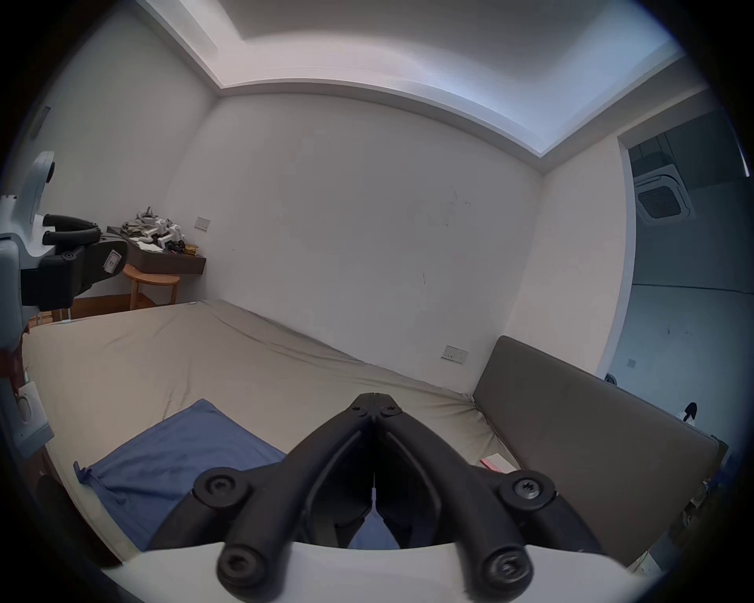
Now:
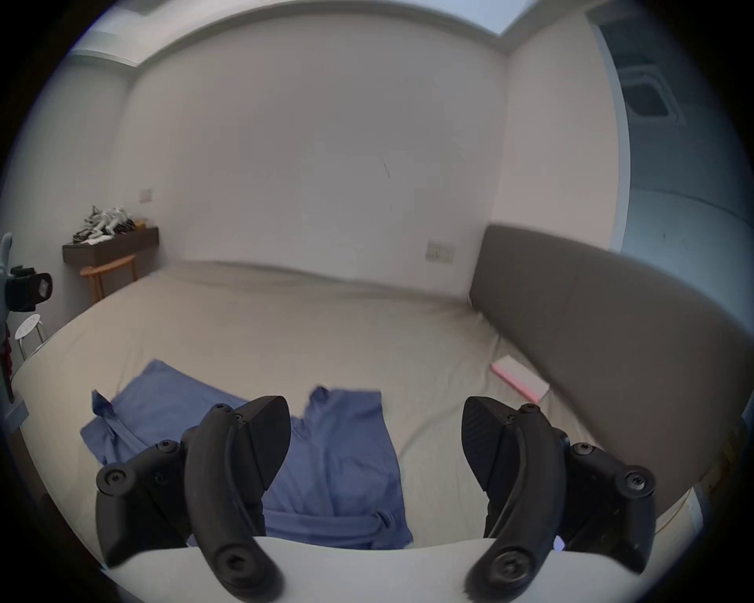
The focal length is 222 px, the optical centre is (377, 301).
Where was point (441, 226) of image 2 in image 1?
[460, 332]
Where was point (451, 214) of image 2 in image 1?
[470, 322]
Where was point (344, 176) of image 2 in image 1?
[386, 274]
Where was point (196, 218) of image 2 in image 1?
[244, 267]
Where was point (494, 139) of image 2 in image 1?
[518, 258]
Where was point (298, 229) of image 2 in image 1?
[336, 310]
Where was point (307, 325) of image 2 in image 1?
[337, 402]
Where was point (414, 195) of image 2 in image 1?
[442, 302]
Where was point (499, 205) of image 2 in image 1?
[512, 319]
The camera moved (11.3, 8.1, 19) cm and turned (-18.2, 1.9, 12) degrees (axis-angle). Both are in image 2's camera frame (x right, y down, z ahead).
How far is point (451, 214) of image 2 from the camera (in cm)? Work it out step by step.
Match in image 1: (470, 322)
Lens distortion: too large to triangulate
Depth ≈ 120.4 cm
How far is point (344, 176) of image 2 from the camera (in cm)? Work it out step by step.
Match in image 1: (386, 274)
Lens distortion: too large to triangulate
Depth ≈ 109.2 cm
